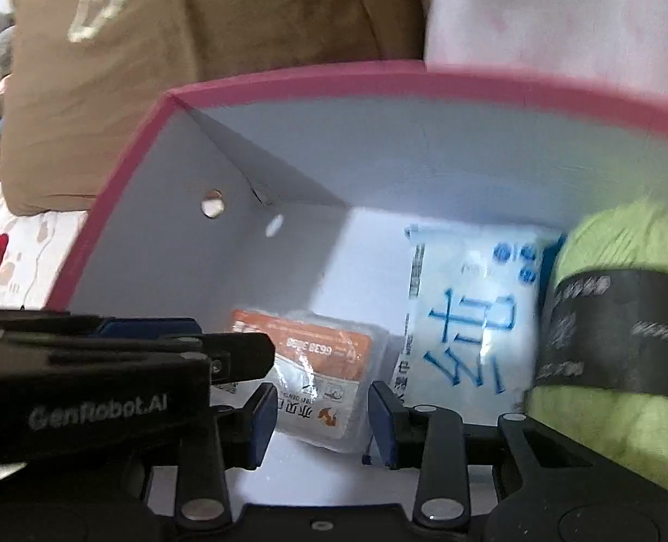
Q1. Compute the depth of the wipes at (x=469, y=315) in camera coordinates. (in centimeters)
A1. Maybe 16.6 cm.

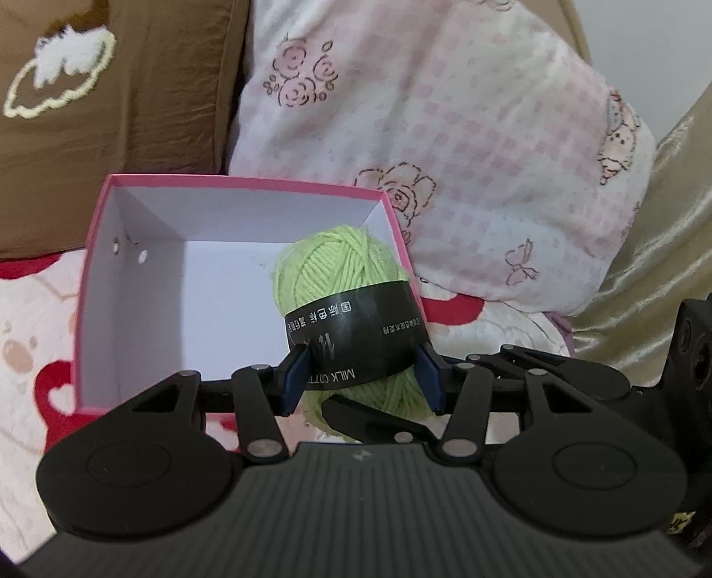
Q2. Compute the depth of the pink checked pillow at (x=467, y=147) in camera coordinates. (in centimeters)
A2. Maybe 33.2 cm.

